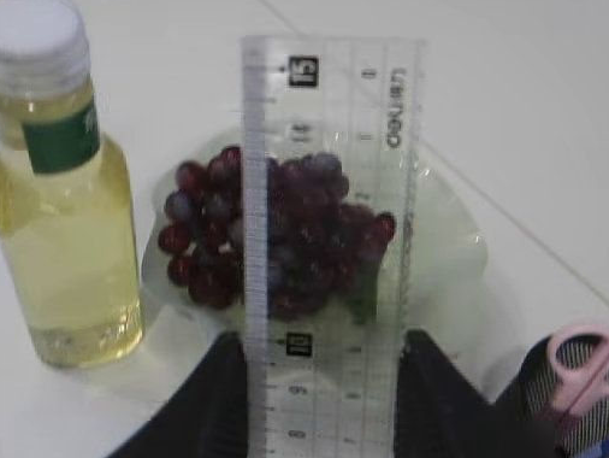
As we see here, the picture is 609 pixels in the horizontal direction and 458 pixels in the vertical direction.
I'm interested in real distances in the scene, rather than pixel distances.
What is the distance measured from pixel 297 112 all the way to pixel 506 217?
42.7 centimetres

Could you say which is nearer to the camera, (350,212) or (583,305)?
(350,212)

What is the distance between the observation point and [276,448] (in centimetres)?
11.7

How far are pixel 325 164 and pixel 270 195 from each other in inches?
0.45

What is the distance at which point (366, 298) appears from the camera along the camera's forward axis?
4.19 inches

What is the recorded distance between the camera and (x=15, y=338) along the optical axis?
368 millimetres

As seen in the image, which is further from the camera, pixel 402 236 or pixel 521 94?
pixel 521 94

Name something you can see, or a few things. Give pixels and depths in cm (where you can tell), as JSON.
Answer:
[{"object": "glass plate", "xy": [449, 248]}, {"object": "clear ruler", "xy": [323, 260]}, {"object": "yellow bottle", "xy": [59, 199], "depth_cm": 27.0}, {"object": "grape", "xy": [288, 224], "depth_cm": 10.3}]

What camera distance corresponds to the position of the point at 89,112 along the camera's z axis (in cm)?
25.4

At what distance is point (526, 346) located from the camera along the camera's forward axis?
40.9 centimetres

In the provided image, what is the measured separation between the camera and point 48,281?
0.30m

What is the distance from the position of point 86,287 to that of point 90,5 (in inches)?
16.34

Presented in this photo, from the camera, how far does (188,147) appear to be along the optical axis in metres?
0.50

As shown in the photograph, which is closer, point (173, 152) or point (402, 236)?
point (402, 236)

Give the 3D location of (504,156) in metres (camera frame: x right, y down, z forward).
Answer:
(0.186, -0.067, 0.542)

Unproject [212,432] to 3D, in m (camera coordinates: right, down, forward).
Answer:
(-0.013, 0.028, 0.083)

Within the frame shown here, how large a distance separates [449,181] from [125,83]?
0.992 ft

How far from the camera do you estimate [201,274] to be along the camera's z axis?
1.160 feet
